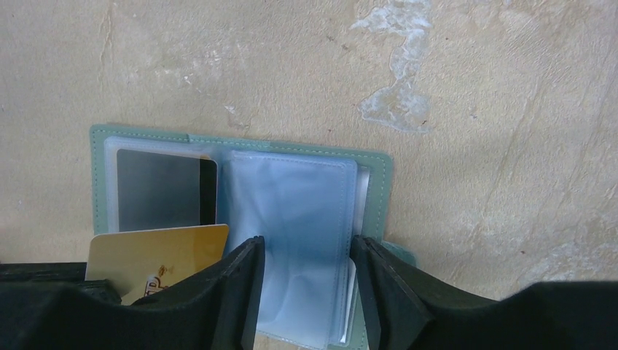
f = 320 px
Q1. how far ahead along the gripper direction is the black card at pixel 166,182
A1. 3.1 centimeters

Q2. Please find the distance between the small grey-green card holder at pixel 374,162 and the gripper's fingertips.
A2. 5.3 centimeters

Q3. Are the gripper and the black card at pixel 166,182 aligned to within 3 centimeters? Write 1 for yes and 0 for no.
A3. 0

